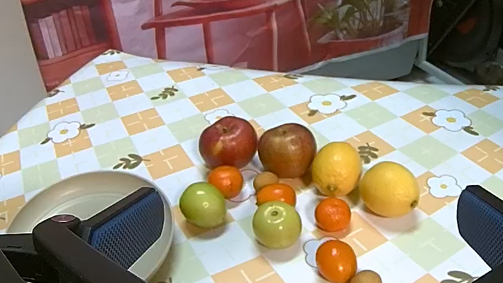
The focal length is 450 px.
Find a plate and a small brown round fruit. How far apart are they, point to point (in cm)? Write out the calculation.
Plate: at (81, 195), depth ≈ 46.5 cm
Small brown round fruit: at (286, 148), depth ≈ 48.9 cm
Gap in the image plane ≈ 24.6 cm
Depth gap = 48.9 − 46.5 = 2.4 cm
Distance = √(gap in the image plane² + depth gap²) = √(24.6² + 2.4²) = 24.7 cm
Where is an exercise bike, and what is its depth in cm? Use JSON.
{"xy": [490, 9], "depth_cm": 141.0}
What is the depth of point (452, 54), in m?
1.620
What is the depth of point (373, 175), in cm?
44.7
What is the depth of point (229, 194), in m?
0.468
